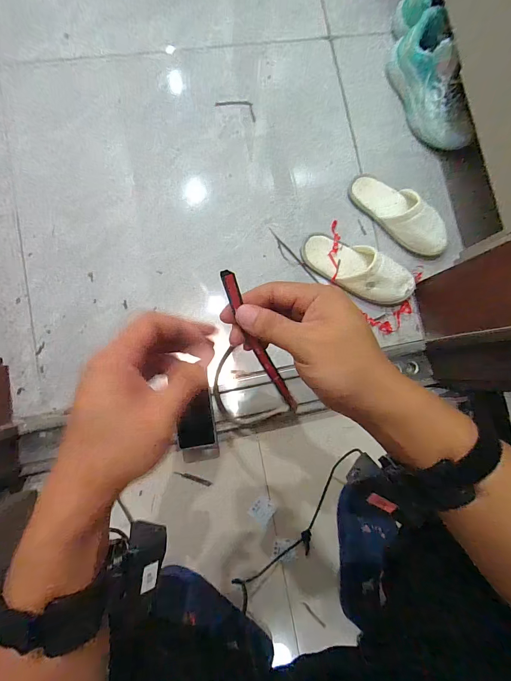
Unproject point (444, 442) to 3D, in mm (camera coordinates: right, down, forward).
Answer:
(144, 78, 244)

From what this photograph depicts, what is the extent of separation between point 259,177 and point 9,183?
0.57m

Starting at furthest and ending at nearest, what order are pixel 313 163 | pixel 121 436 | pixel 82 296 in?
pixel 313 163 → pixel 82 296 → pixel 121 436

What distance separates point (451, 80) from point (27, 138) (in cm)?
97.8

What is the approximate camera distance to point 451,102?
742mm

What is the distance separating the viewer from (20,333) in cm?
70.0

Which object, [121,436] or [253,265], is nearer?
[121,436]

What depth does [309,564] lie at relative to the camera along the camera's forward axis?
72.5cm

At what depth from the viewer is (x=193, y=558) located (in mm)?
685

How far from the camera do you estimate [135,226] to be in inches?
29.11

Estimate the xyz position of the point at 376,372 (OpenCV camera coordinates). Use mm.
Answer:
(90, 24, 238)

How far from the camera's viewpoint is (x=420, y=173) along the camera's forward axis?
83.3 cm

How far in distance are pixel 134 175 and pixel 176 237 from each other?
17.9cm

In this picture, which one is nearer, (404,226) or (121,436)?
(121,436)

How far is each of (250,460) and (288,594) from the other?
302 mm

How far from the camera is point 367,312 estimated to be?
0.77 m

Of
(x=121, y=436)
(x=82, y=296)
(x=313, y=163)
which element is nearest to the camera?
(x=121, y=436)

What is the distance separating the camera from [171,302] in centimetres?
73.5

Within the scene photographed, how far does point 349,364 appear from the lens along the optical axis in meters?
0.23

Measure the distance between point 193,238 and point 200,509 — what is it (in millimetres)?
614

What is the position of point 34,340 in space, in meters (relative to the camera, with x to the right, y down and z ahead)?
(-0.482, 0.000, 0.698)

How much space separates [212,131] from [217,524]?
91.3 centimetres

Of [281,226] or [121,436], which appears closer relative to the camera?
[121,436]
